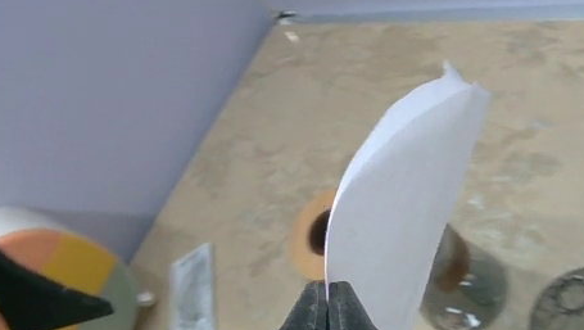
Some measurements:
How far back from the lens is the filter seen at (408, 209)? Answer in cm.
approx. 16.0 cm

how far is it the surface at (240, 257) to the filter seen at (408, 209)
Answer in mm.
approx. 614 mm

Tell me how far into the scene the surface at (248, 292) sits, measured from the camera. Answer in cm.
approx. 71.1 cm

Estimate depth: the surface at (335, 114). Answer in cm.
approx. 79.1 cm

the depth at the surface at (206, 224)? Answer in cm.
approx. 84.3 cm

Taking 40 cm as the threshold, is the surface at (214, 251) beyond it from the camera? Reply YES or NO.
YES

